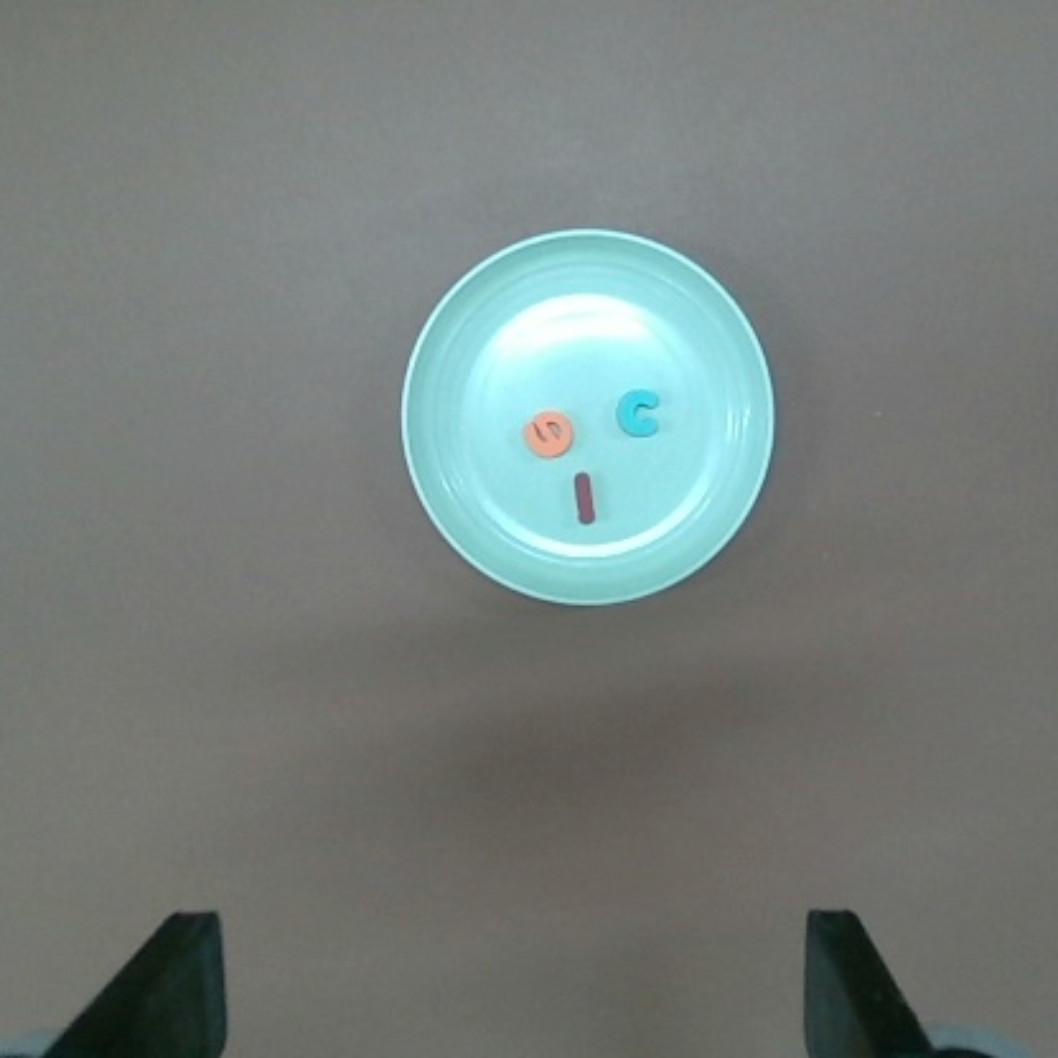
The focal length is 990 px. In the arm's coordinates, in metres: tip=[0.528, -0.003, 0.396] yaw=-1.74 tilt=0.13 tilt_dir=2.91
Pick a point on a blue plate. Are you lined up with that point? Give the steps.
Blue plate: pixel (586, 390)
Spot straight below the gripper: (566, 521)
Error right in the image ~ 0.012 m
Error up in the image ~ 0.071 m
Image right, in the arm's axes = (cos(yaw), sin(yaw)) = (cos(-1.74), sin(-1.74)) = (-0.168, -0.986)
Image up, in the arm's axes = (-sin(yaw), cos(yaw)) = (0.986, -0.168)
Move = error right * image right + error up * image up = 0.012 * (-0.168, -0.986) + 0.071 * (0.986, -0.168) = (0.068, -0.024) m
Target = tip + move = (0.528, -0.003) + (0.068, -0.024) = (0.596, -0.027) m
Distance to move = sqrt(0.068**2 + (-0.024)**2) = 0.072 m
Lined up (within 0.02 m)? 0.072 >= 0.02, so no
